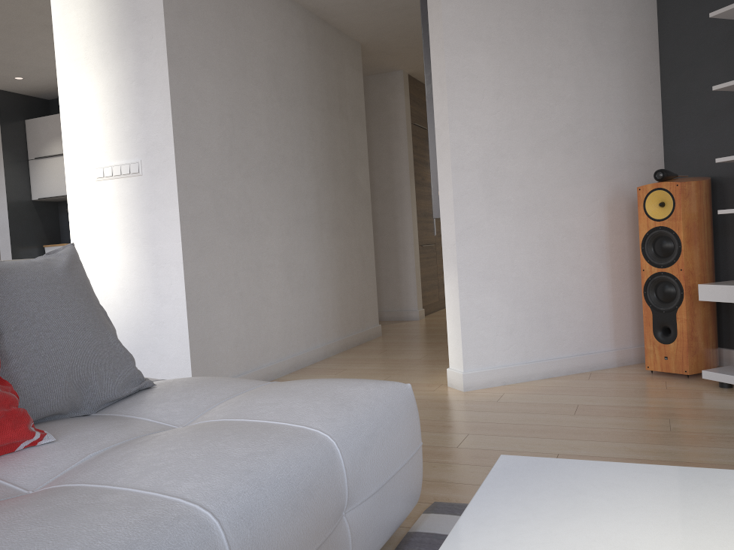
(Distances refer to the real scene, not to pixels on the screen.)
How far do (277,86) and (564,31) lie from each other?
5.90 feet

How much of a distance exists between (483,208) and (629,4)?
1.54 metres

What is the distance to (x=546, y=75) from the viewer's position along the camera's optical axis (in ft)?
11.9

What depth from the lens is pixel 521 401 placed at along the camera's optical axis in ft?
10.4

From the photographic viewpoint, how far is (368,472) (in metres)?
1.49

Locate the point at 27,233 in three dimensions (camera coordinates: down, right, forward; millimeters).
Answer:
(-411, -3347, 6559)

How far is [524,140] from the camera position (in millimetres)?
3587

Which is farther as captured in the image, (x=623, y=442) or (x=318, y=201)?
(x=318, y=201)

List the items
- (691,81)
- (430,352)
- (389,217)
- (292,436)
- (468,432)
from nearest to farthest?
1. (292,436)
2. (468,432)
3. (691,81)
4. (430,352)
5. (389,217)

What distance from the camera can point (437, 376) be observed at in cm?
391

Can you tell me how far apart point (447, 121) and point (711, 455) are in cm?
196

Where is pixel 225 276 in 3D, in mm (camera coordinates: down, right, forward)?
(6, -787, 3719)

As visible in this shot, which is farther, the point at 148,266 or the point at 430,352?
the point at 430,352

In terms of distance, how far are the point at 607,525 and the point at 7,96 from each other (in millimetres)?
7051

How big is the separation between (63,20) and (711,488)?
3.79 m

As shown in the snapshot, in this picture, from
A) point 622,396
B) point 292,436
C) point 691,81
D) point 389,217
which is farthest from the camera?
point 389,217

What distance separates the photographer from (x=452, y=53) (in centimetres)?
341

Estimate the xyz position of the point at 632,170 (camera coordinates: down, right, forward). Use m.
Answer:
(-0.61, 1.53, 3.87)

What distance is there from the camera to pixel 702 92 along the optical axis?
12.1 ft

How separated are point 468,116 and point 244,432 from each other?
8.24ft

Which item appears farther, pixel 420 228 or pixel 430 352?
pixel 420 228

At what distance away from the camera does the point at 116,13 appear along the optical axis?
3.44m

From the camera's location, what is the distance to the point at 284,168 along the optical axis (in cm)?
437
